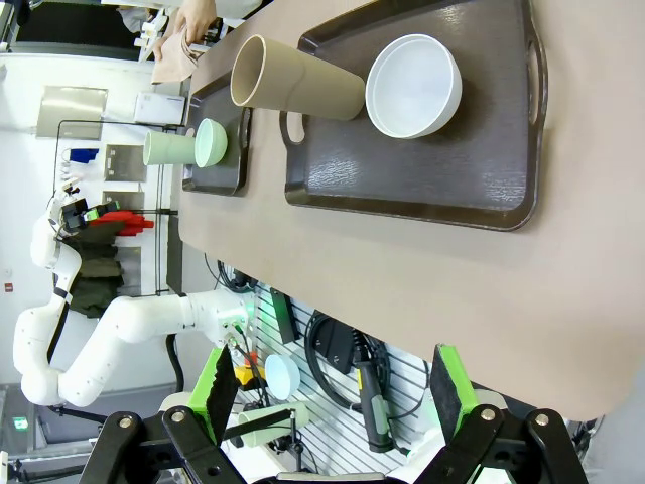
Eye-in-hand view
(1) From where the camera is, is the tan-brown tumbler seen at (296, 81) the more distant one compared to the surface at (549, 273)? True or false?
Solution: True.
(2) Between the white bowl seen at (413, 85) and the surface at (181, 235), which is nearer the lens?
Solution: white bowl seen at (413, 85)
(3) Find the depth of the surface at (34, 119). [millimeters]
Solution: 3032
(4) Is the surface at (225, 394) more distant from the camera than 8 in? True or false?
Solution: False.
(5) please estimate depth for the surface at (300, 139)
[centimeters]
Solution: 58.5
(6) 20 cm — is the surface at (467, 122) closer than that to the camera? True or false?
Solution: False.
